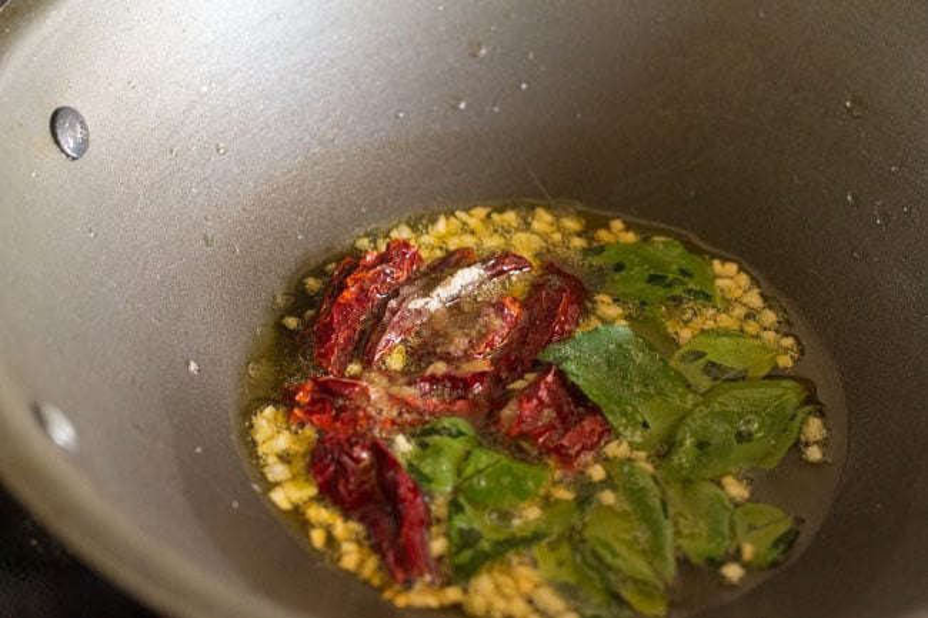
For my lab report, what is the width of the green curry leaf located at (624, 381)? 19 millimetres
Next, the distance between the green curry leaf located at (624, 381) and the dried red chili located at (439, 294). 52 millimetres
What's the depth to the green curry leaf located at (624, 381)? 388 millimetres
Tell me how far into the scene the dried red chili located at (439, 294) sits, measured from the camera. 405 millimetres
